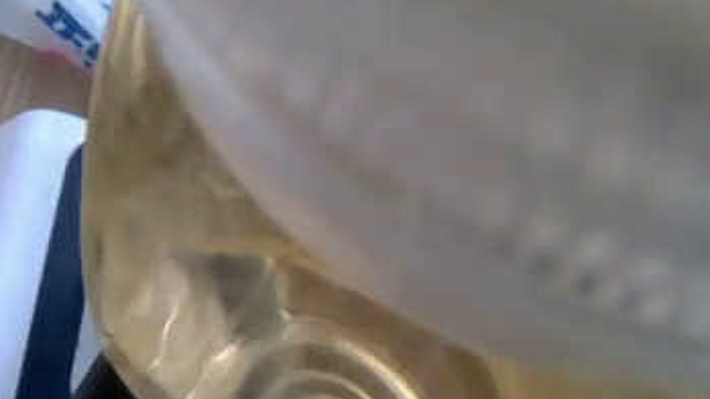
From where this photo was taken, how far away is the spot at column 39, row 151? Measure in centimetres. Approximately 18.0 cm.
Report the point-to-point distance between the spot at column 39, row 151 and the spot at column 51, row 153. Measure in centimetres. Approximately 0.3 cm.
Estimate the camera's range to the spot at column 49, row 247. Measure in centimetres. Approximately 17.4 cm.
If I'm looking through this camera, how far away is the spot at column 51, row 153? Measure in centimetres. Approximately 18.1 cm.
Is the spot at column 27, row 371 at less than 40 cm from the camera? Yes.
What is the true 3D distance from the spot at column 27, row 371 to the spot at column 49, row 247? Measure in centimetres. Approximately 3.3 cm.
